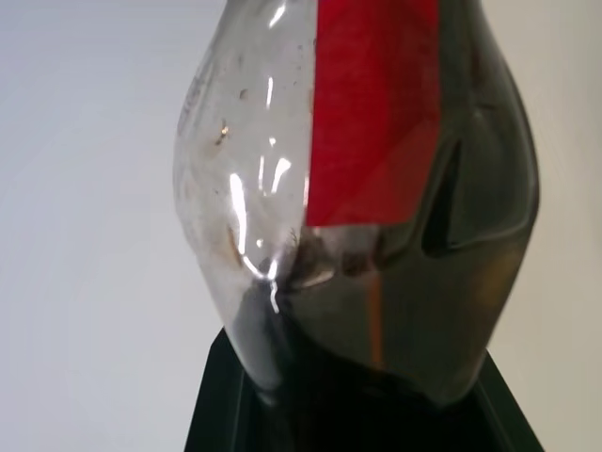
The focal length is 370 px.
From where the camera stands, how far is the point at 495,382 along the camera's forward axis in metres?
0.071

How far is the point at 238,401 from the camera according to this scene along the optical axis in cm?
6.2

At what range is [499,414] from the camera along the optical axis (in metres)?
0.064
